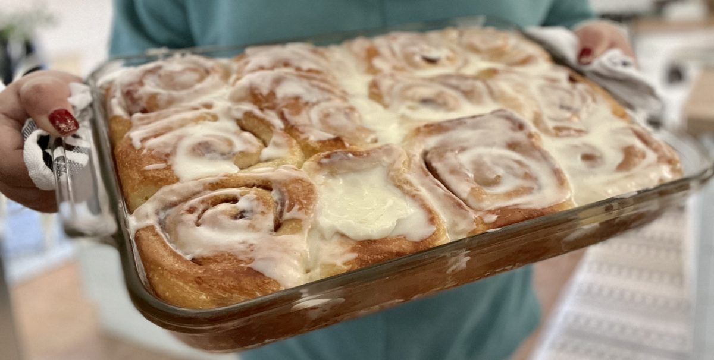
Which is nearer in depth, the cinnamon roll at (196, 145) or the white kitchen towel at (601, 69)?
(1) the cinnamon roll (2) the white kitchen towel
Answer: (1)
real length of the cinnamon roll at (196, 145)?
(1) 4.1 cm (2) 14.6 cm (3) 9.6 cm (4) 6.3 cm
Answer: (3)
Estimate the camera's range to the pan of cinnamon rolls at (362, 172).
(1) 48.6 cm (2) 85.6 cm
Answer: (1)
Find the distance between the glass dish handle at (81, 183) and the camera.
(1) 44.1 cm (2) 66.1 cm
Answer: (1)
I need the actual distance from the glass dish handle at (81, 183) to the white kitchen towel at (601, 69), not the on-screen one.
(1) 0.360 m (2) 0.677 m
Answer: (1)
